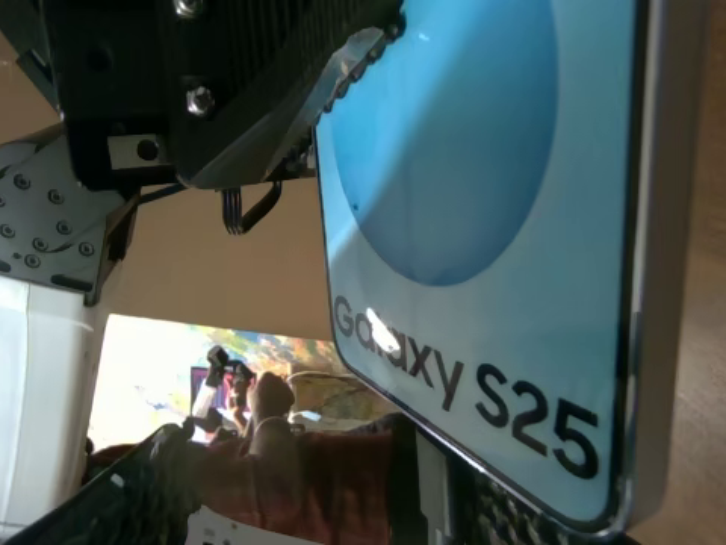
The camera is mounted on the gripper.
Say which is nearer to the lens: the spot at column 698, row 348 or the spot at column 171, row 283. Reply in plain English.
Of the spot at column 698, row 348 and the spot at column 171, row 283, the shallower in depth is the spot at column 698, row 348.
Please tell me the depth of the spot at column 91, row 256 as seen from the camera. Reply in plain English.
In camera coordinates, the spot at column 91, row 256 has a depth of 20.4 centimetres.
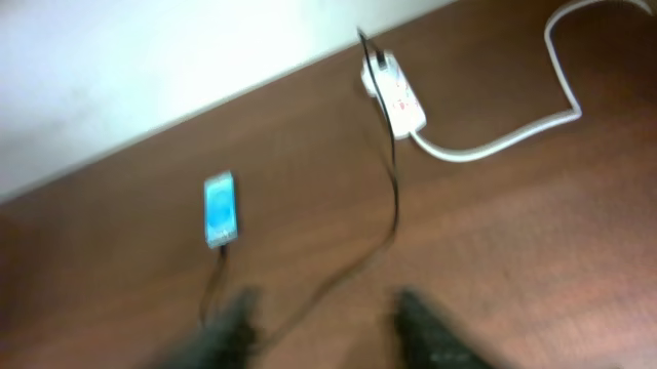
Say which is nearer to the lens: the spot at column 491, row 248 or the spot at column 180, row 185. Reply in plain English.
Of the spot at column 491, row 248 and the spot at column 180, row 185, the shallower in depth is the spot at column 491, row 248.
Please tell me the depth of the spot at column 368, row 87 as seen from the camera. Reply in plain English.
In camera coordinates, the spot at column 368, row 87 has a depth of 64.7 centimetres.
